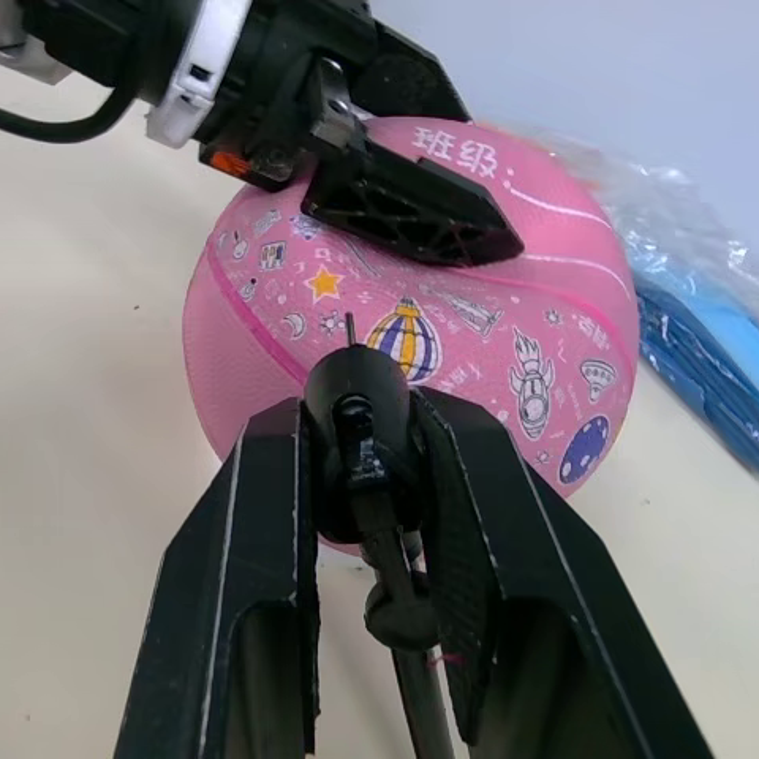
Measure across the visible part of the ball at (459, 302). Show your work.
True span ≈ 14.7 cm
Endpoints: (195, 272), (637, 323)
Span in the image = √((637 - 195)² + (323 - 272)²) = 445 px
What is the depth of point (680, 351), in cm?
45.9
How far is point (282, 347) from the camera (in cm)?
17.7
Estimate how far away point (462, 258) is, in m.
0.188
